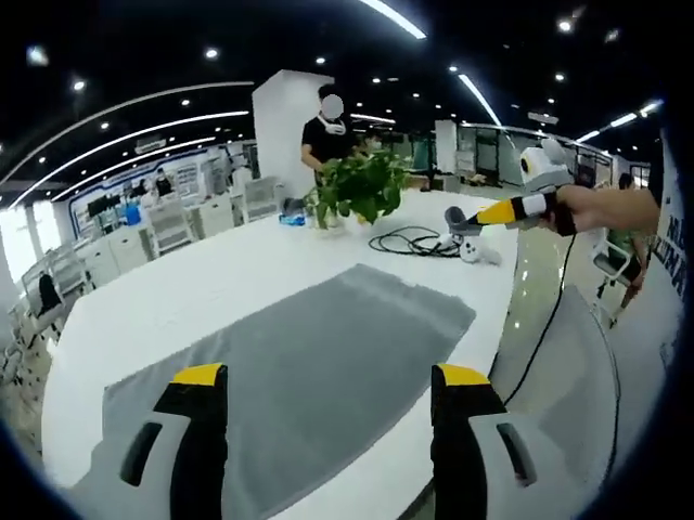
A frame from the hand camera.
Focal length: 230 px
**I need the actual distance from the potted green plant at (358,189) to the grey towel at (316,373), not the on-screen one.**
That's roughly 0.585 m.

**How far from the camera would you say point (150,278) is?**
Around 0.644 m.

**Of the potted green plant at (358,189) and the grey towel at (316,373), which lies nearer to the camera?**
The grey towel is closer.

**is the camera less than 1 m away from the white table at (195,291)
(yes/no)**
yes

